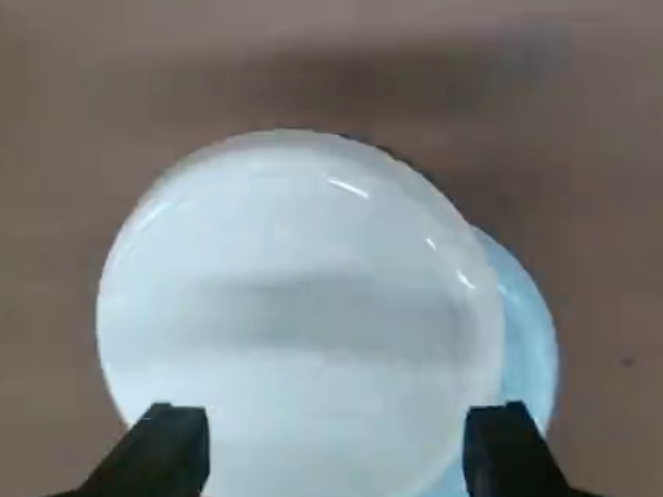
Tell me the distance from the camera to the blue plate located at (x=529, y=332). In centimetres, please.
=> Somewhere near 26.0 cm.
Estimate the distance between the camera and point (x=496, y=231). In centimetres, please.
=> 26.8 cm.
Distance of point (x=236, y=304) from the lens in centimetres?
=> Around 24.4 cm.
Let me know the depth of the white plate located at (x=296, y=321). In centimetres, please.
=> 24.2 cm, roughly.
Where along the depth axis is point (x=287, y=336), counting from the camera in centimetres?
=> 24.5 cm, roughly.
